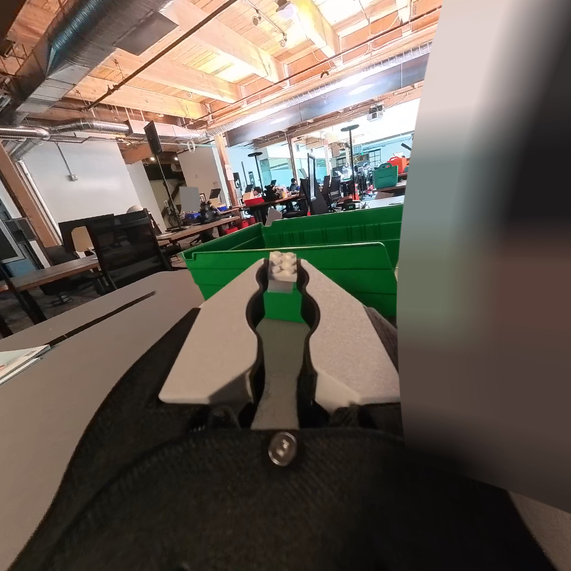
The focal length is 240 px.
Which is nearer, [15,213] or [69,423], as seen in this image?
[69,423]

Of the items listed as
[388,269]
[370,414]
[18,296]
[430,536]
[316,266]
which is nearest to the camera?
[430,536]

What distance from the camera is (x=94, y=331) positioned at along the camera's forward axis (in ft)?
1.331

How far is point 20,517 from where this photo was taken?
153 mm

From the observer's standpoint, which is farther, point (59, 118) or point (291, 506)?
point (59, 118)

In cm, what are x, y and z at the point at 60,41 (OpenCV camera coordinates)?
(-223.0, -242.1, 237.4)

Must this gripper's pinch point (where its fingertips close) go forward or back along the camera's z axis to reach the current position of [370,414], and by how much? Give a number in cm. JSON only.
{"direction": "back", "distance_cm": 9.1}

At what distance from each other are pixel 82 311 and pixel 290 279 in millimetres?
583

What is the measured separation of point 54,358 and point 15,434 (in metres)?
0.149

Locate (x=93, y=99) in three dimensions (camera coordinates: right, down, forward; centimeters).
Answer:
(-354.1, -343.2, 441.9)

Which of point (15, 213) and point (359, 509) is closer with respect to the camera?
point (359, 509)

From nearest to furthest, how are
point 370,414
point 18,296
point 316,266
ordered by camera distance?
point 370,414
point 316,266
point 18,296

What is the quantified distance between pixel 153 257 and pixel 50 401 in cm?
204.2

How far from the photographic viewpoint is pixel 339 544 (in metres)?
0.039

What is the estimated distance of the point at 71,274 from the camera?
1.801 meters

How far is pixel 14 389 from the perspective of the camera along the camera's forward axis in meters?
0.289

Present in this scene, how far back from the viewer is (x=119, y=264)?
1.845 m

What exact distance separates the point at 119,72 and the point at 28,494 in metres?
6.068

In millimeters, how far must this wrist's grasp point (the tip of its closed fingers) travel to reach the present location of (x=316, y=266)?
99

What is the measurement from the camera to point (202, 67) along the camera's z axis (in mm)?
4804

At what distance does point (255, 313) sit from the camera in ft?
0.325

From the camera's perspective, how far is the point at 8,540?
0.467 ft

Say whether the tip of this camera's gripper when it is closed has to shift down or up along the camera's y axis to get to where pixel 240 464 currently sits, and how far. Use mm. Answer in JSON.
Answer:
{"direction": "down", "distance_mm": 51}

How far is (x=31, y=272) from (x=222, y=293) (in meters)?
2.914

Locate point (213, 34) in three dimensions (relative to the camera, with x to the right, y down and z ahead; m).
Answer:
(-1.070, -3.754, 3.586)

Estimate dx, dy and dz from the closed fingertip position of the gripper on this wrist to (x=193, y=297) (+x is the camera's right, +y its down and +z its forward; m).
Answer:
(-0.178, 0.039, 0.310)
